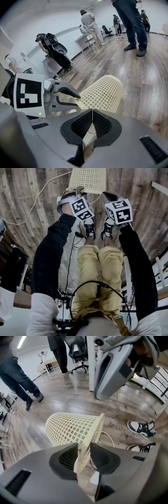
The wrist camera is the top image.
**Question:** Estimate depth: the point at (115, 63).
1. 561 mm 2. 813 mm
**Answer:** 1

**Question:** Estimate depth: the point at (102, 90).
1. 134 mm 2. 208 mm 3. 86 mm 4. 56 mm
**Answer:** 2

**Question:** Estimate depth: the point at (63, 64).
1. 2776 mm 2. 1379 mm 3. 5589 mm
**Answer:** 2

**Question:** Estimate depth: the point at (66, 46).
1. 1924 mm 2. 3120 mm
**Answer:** 1

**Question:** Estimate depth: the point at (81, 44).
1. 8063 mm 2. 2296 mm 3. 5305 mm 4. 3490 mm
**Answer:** 2

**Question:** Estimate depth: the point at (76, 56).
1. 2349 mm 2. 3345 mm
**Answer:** 1

